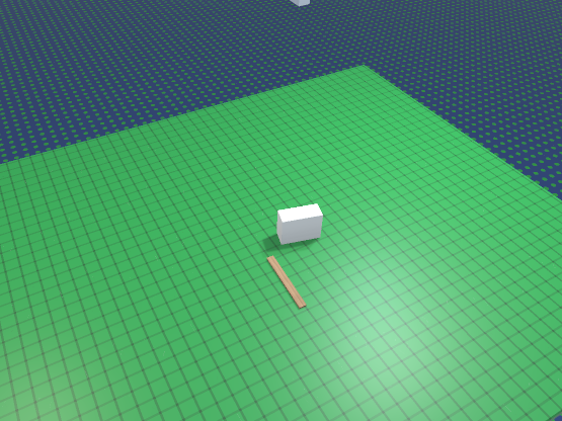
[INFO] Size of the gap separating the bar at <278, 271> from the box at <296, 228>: 3 cm
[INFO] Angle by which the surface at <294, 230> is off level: 90°
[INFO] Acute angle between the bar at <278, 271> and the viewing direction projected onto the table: 29°
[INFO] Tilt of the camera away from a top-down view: 47°
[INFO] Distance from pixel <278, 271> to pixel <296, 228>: 8 cm
